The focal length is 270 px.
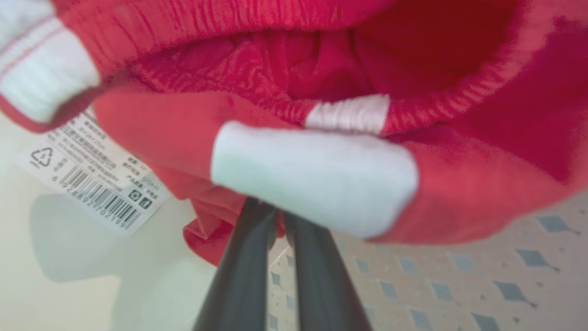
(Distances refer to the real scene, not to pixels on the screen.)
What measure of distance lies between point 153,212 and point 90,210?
3.1cm

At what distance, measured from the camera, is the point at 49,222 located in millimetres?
130

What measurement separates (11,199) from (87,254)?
4.4 centimetres

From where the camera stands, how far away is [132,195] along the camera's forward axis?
140 mm

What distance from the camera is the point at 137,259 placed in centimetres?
15.0

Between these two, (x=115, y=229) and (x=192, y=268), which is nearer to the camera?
(x=115, y=229)

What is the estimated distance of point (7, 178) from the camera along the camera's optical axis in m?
0.12

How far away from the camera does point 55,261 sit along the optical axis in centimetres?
13.5

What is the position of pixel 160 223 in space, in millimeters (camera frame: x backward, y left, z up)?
(-149, 75, -32)

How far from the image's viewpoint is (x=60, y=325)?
0.14 m

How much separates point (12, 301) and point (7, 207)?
2.06 inches

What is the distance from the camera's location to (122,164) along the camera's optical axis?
0.14 m

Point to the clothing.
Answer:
(484, 190)

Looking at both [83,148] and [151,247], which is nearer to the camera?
[83,148]

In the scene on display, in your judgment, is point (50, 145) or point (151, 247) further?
point (151, 247)

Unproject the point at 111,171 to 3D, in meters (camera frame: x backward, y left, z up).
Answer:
(-0.134, 0.094, -0.003)

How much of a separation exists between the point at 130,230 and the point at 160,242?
17 millimetres

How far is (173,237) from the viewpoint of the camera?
0.15 m
